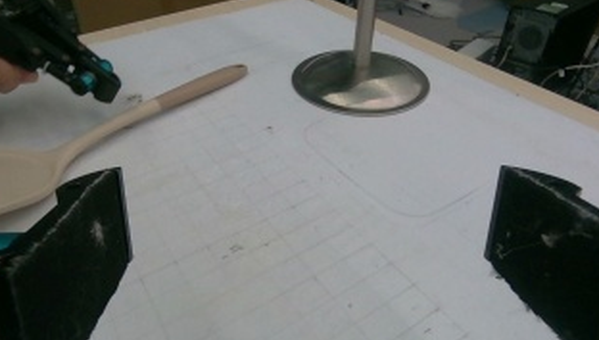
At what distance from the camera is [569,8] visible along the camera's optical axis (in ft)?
5.039

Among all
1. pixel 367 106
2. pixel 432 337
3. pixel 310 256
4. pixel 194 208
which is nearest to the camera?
pixel 432 337

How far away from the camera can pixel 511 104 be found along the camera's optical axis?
0.435 metres

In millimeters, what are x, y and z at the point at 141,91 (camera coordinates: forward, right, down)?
(441, -173, -86)

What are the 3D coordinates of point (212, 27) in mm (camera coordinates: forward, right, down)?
(582, -124, -201)

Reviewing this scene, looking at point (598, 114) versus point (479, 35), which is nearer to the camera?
point (598, 114)

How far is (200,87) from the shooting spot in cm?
42.4

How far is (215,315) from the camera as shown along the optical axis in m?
0.240

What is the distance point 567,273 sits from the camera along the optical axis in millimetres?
76

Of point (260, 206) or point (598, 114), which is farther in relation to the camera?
point (598, 114)

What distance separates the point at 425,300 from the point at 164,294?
0.157 m

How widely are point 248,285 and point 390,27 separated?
459mm

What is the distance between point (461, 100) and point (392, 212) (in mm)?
188

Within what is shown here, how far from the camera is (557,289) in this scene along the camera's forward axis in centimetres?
7.9

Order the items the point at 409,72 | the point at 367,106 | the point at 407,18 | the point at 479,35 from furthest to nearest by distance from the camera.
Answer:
the point at 407,18
the point at 479,35
the point at 409,72
the point at 367,106

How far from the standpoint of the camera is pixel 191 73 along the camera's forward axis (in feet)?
1.547

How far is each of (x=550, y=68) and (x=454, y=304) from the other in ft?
5.537

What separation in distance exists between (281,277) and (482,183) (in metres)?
0.181

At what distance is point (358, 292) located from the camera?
25.7 centimetres

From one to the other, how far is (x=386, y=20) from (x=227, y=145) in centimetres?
243.6

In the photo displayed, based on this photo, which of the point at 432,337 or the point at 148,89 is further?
the point at 148,89

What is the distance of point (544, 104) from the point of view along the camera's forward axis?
17.18 inches

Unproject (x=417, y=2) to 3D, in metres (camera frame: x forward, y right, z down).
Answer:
(2.742, 0.748, -1.070)
